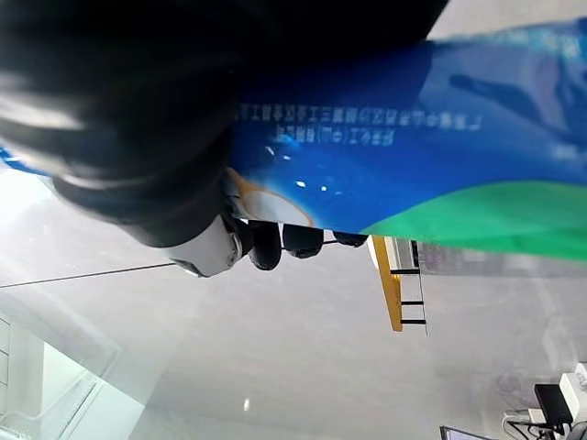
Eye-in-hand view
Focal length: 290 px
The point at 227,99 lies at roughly 7.6 centimeters from the camera.
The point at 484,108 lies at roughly 6.4 centimeters from the camera.
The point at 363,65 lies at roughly 7.1 centimeters from the camera.
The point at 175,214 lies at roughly 7.8 centimeters from the camera.
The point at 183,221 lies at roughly 8.4 centimeters from the camera.
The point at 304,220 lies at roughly 10.0 centimeters from the camera.
